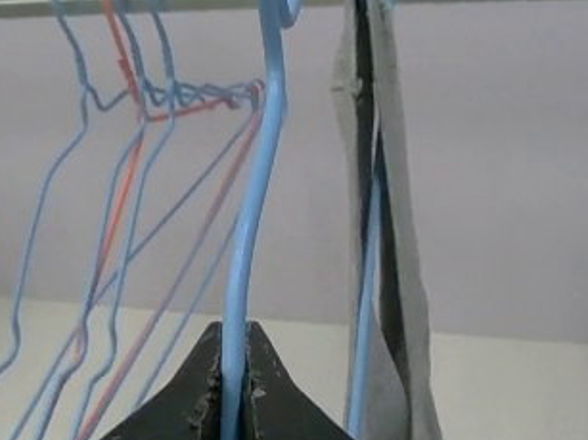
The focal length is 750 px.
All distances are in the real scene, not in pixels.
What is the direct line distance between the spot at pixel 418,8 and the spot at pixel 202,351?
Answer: About 62.7 centimeters.
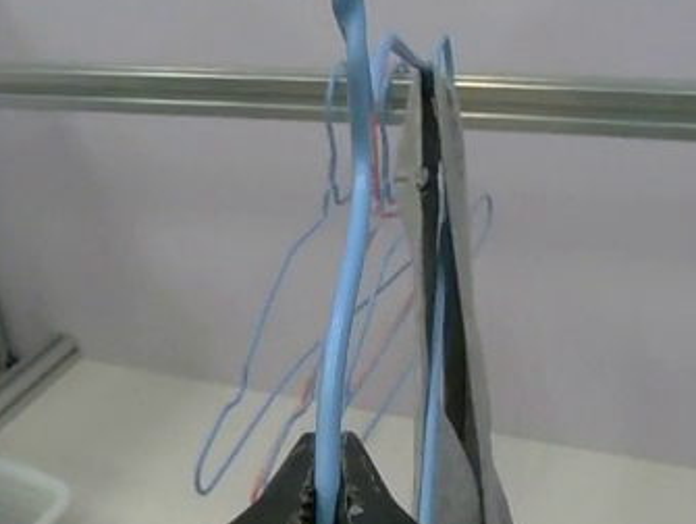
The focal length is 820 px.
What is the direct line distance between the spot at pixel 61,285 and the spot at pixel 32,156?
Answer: About 19.1 centimeters.
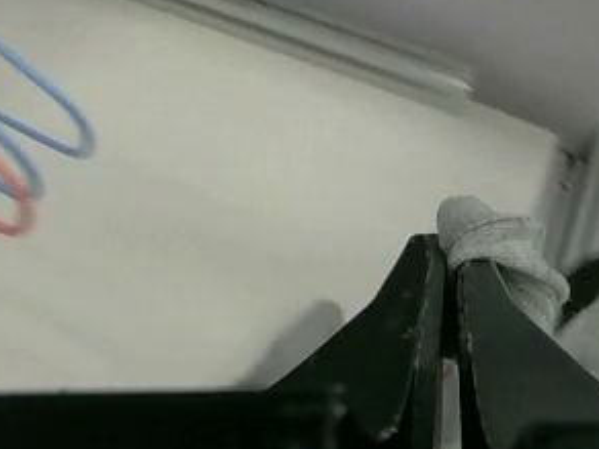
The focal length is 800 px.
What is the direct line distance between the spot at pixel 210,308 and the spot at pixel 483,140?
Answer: About 32.4 centimeters.
